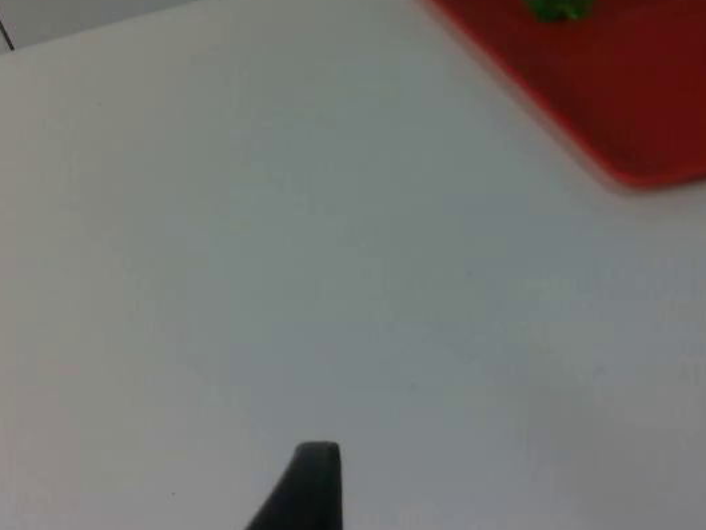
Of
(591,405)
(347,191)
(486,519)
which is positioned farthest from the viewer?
(347,191)

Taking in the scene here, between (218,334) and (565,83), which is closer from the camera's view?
(218,334)

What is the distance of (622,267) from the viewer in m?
0.49

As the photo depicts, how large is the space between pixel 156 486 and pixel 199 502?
0.03 m

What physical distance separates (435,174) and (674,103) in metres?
0.18

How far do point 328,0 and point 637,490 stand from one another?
0.49m

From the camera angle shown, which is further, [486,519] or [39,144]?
[39,144]

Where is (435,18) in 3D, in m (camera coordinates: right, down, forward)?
(0.068, -0.204, 0.679)

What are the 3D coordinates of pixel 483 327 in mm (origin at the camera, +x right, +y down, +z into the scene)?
(76, 36, 472)

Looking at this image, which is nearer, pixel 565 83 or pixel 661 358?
pixel 661 358

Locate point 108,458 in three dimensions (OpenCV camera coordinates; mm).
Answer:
(-131, 104, 441)

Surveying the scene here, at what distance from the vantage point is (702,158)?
52.7cm

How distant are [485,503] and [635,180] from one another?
0.24 metres

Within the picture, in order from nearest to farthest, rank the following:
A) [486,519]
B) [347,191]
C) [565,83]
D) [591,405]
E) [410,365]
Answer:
1. [486,519]
2. [591,405]
3. [410,365]
4. [347,191]
5. [565,83]

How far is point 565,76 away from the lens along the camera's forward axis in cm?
60.9

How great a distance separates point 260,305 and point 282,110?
0.19 meters

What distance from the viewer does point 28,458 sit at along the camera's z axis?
0.45 meters

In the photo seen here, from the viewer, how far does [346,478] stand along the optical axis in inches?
16.55

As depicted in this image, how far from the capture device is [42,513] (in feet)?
1.39

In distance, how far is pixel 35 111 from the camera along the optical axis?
65.0cm

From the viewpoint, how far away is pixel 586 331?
1.522 ft

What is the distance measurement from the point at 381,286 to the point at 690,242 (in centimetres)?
19.0

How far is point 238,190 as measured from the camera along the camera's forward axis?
22.39 inches
